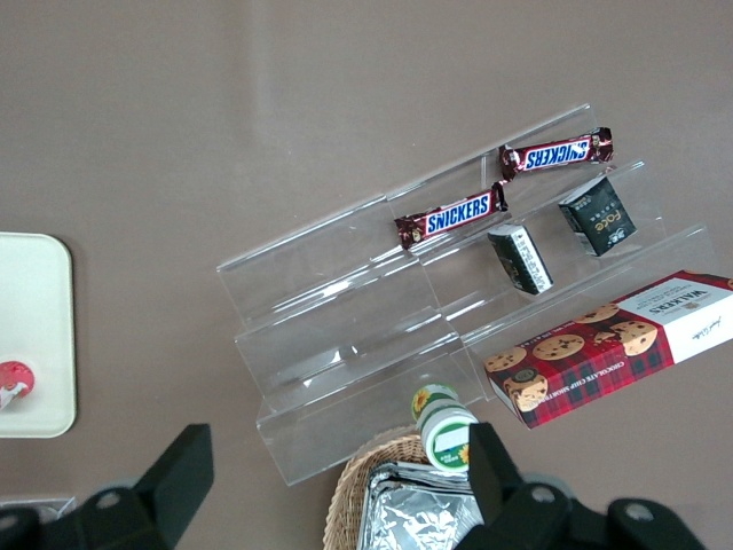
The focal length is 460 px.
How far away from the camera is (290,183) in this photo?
0.565m

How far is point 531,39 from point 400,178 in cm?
23.4

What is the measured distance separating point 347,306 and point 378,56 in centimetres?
30.9

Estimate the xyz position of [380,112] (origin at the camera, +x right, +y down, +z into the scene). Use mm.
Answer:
(9, -197, 562)

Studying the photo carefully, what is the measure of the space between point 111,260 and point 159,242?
0.206ft

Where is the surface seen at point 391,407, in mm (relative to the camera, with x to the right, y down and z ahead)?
(21, 161, 537)

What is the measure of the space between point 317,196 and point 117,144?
24.5 cm

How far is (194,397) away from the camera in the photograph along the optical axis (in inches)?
23.26

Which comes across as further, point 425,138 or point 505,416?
point 505,416

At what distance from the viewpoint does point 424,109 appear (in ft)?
1.856

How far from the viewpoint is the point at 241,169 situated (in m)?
0.559

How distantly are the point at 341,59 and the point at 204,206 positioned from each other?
0.245 metres

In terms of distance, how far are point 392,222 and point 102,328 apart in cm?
38.6

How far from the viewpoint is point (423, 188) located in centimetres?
57.4

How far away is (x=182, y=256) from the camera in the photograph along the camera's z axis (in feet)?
1.856

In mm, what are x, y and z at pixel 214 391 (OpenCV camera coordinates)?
(-206, 156, 592)

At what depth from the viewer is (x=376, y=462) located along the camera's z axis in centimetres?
58.7

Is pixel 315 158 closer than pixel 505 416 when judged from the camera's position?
Yes

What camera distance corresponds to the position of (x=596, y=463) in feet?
2.073

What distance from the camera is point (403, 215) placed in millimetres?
573
